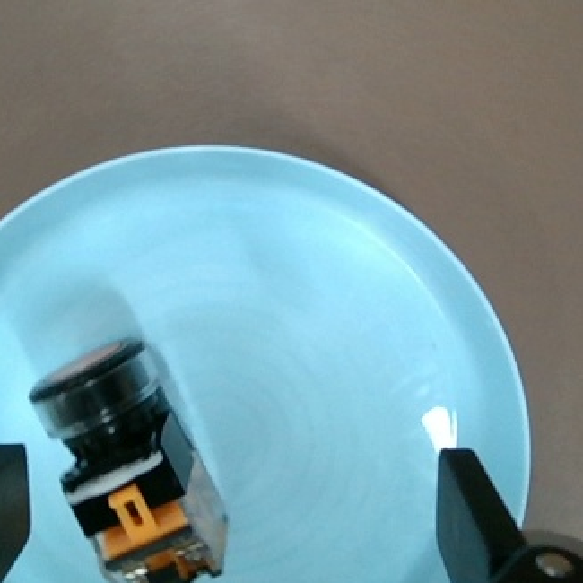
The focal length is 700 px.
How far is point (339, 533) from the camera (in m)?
0.220
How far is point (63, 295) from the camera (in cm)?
21.0
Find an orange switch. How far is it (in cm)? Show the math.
Pixel: (128, 474)
Edges: (66, 503), (193, 447)
Size in the image = sqrt((193 - 66)^2 + (503 - 447)^2) = 139 px
Real size: about 3.8 cm
Depth = focal length * real size / size in the image = 700 * 3.8 / 139 = 19.1 cm
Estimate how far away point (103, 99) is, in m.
0.210
